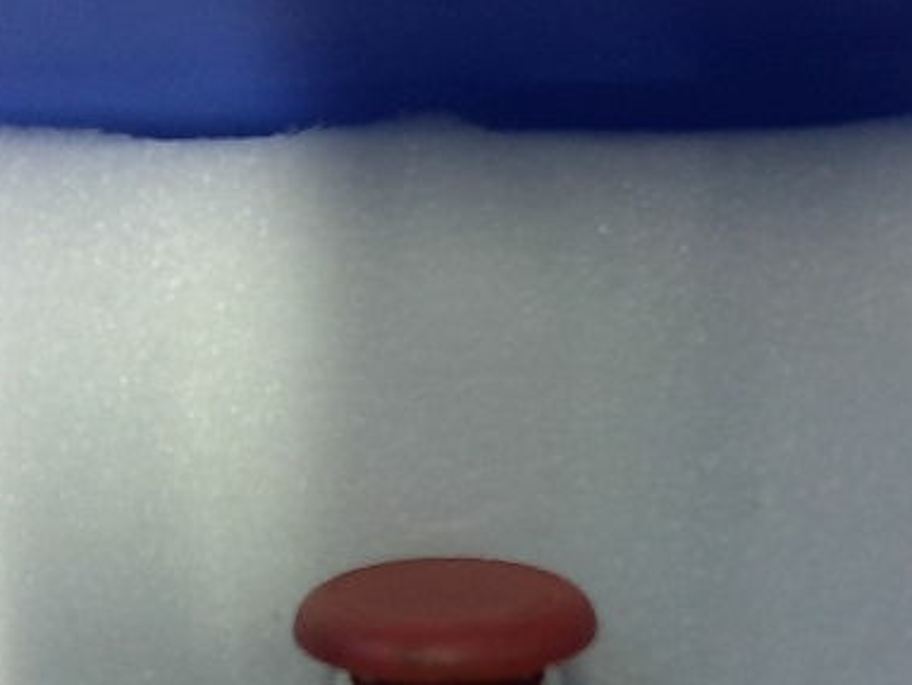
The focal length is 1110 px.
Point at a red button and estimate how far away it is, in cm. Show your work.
Location: (409, 621)
Edge pixels: (294, 626), (595, 619)
Apparent span = sqrt((595 - 294)^2 + (626 - 619)^2) = 301 px
True span: about 3.8 cm
Depth = focal length * true span / apparent span = 1110 * 3.8 / 301 = 14.0 cm
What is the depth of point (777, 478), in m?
0.160
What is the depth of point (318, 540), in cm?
16.1
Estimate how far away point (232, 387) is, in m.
0.159
